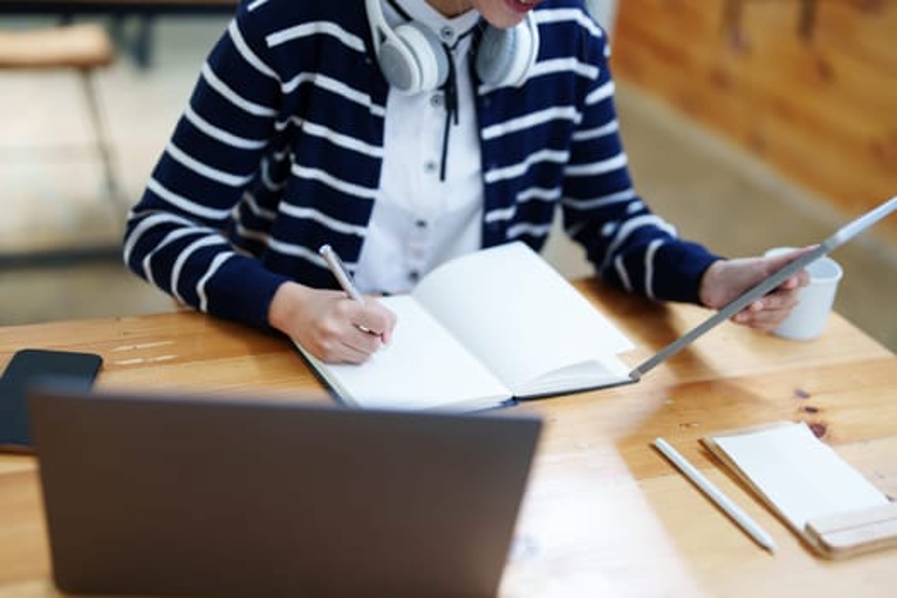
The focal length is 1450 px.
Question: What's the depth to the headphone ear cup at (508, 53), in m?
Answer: 1.39

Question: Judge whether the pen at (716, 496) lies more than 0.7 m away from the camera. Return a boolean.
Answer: True

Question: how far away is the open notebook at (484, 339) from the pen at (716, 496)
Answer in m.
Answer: 0.26

